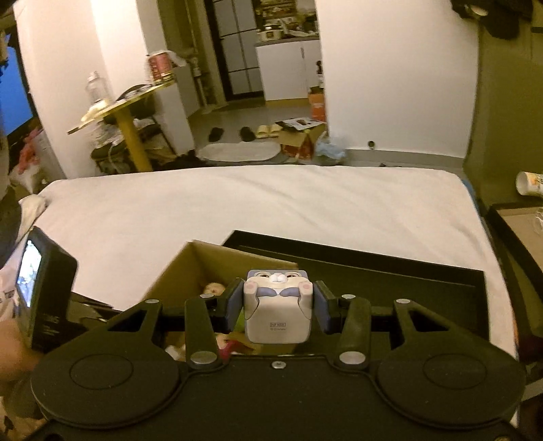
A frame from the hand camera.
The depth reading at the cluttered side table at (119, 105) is 71.7 centimeters.
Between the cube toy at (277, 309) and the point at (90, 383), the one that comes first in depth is the point at (90, 383).
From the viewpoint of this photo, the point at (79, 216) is 66.8 centimeters away.
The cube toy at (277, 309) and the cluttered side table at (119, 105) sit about 96.2 centimeters from each other.
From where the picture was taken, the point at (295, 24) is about 209.4 centimeters away.
